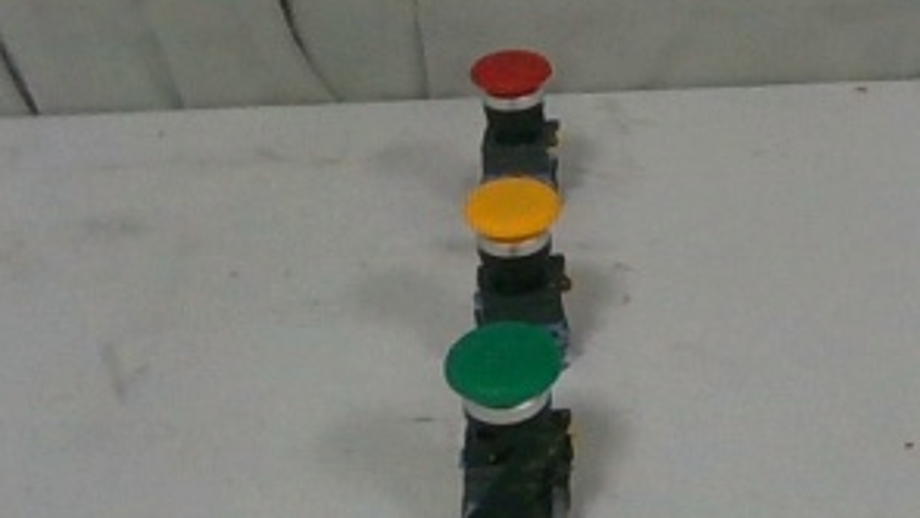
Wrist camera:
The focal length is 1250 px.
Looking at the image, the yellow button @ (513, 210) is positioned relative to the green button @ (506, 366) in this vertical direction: up.
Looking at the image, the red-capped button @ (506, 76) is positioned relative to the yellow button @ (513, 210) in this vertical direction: up.
